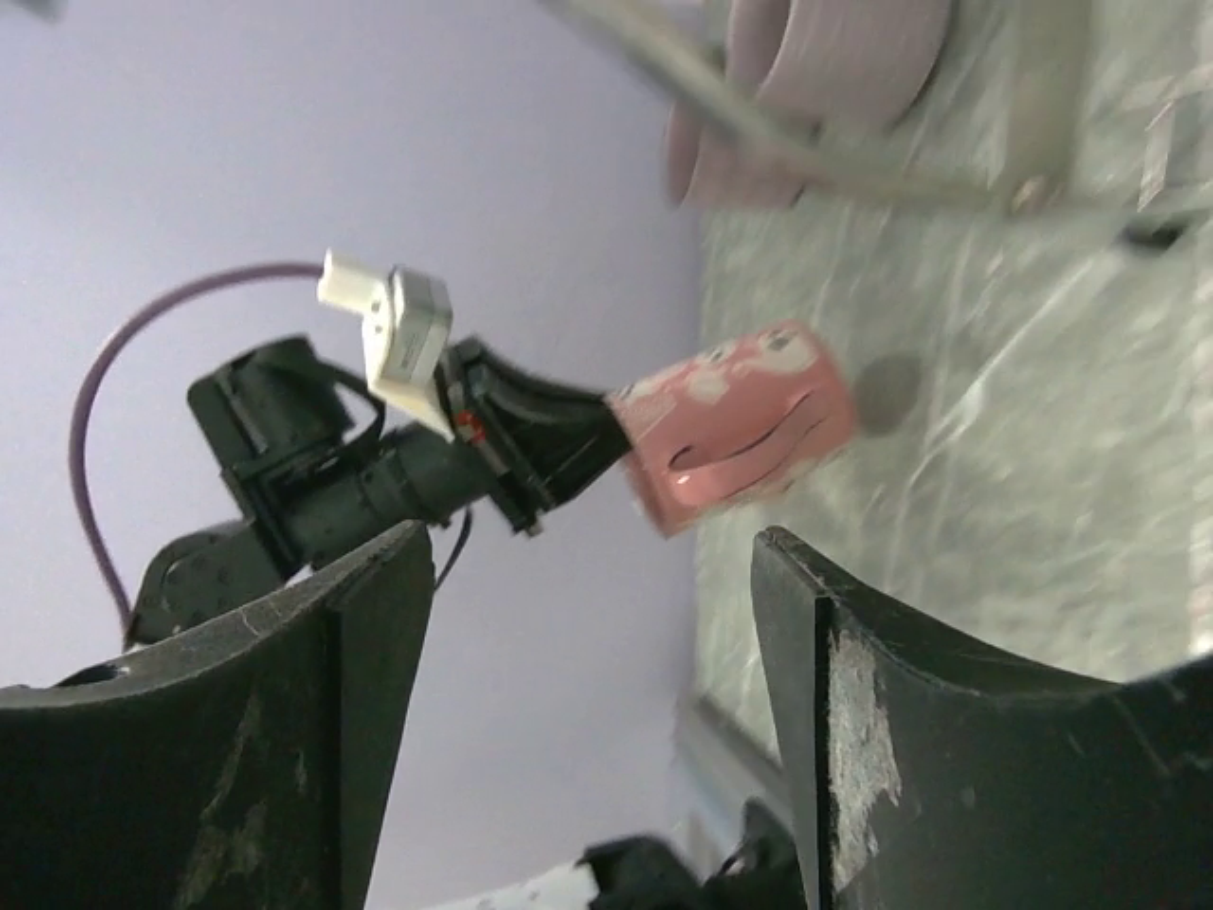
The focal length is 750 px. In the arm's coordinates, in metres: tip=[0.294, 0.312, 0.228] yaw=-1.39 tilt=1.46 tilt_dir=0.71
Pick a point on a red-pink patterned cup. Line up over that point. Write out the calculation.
Red-pink patterned cup: at (743, 418)
Going straight down, the gripper lands: right of the image
Offset right in the image ≈ -0.198 m
Offset up in the image ≈ 0.067 m
Image right, in the arm's axes = (cos(yaw), sin(yaw)) = (cos(-1.39), sin(-1.39)) = (0.180, -0.984)
Image up, in the arm's axes = (-sin(yaw), cos(yaw)) = (0.984, 0.180)
Move = offset right × image right + offset up × image up = -0.198 × (0.180, -0.984) + 0.067 × (0.984, 0.180) = (0.030, 0.207) m
Target = tip + move = (0.294, 0.312) + (0.030, 0.207) = (0.324, 0.519) m
Length of the move = √(0.030² + 0.207²) = 0.209 m
Already lined up (within 0.02 m)? 0.209 ≥ 0.02, so no
